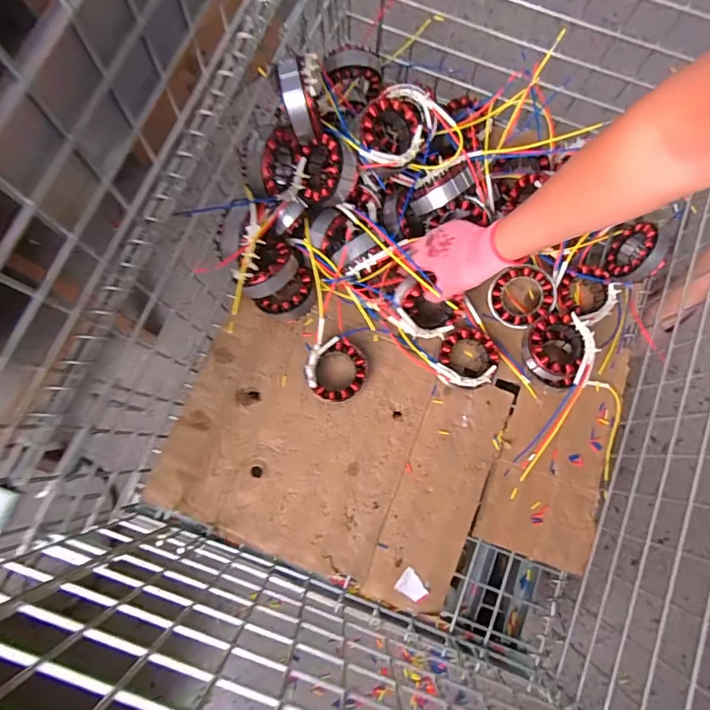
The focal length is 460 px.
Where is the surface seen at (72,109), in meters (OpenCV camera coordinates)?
(-0.186, -0.162, 0.304)

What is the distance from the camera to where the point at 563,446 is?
0.658 meters

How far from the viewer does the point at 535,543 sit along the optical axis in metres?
0.624

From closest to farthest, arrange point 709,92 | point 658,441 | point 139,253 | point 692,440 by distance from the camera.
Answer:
point 709,92 → point 139,253 → point 692,440 → point 658,441

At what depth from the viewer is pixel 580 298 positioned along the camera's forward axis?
705 millimetres

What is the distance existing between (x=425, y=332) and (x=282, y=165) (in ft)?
0.924

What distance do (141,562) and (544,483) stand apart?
1.683 ft

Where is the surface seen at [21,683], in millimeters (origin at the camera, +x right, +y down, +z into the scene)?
(-190, 187, 264)

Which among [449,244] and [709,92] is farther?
[449,244]

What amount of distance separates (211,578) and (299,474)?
0.594 feet

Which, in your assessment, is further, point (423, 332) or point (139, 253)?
point (423, 332)

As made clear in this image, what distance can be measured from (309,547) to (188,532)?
0.165m

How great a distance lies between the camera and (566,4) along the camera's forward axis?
21.63 inches

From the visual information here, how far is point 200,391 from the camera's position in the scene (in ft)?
2.100

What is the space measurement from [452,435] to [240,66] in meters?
0.519

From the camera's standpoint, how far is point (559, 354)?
669 millimetres

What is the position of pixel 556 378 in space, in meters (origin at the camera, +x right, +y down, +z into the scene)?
(0.268, 0.032, 0.616)

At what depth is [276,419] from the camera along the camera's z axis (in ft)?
2.160

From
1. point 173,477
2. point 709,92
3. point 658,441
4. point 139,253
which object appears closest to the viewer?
point 709,92

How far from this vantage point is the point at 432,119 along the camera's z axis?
616 mm

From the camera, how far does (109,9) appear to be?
294 mm

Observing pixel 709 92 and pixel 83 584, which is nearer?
pixel 709 92

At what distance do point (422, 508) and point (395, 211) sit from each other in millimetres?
410
